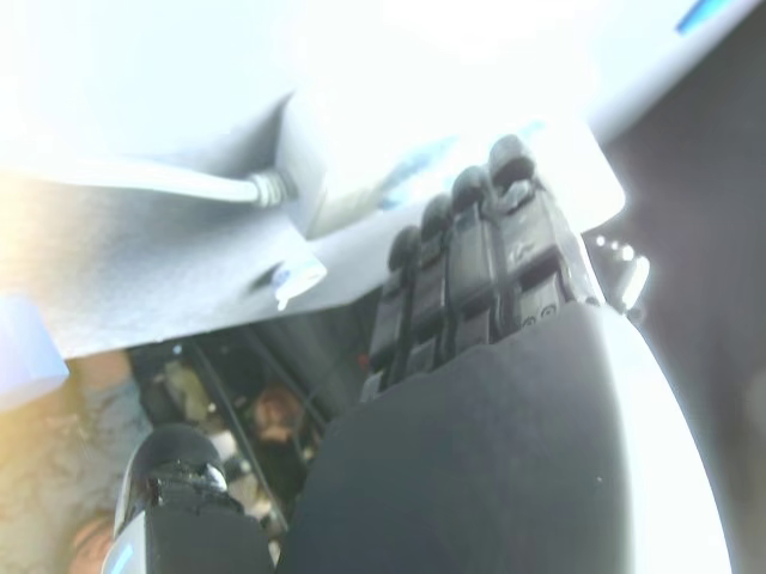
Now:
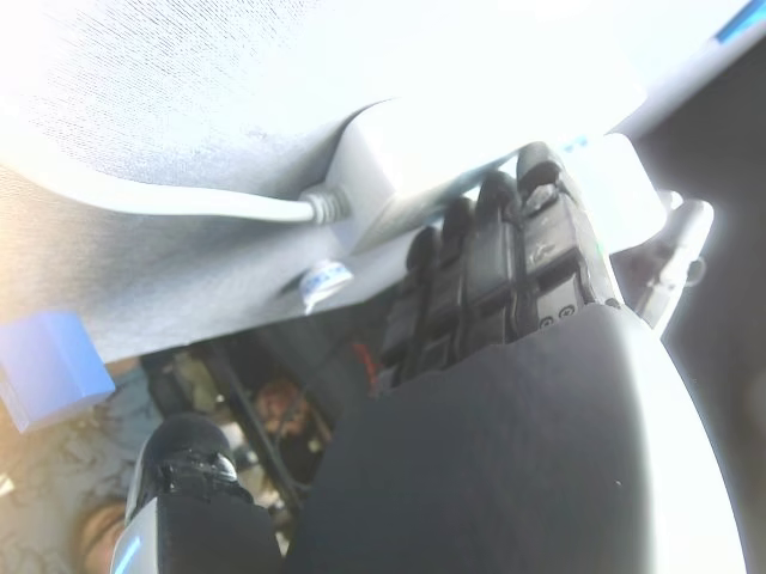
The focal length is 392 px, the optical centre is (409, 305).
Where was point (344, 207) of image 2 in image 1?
[290, 188]
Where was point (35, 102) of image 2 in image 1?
out of view
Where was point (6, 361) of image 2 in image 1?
out of view
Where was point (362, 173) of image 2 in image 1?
[304, 150]
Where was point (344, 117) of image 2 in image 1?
[278, 97]
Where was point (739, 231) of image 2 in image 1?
[716, 224]
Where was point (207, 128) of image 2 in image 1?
[136, 100]
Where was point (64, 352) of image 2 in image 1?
[13, 334]
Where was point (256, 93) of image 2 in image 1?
[182, 64]
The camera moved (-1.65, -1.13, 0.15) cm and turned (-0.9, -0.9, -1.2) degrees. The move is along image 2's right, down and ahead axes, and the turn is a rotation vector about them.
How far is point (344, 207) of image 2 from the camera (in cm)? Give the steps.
In image 1: (290, 188)
Lens distortion: small
Corrected for the turn = (290, 188) rotated by (0.9, 0.9, 1.2) degrees = (299, 179)
Disparity in x = 299 - 344 = -45 px
Pixels from centre = 299 - 409 = -110 px
Depth = (focal length · move right - pixels from centre · move ahead) / disparity = (392 · (-1.65) - (-110) · 0.15) / (-45) = (-646.8 - (-16.5)) / (-45) = -630.3 / (-45) = 14.0 cm
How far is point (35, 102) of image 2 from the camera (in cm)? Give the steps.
In image 1: out of view, so can't triangulate
Depth ≈ 6.6 cm
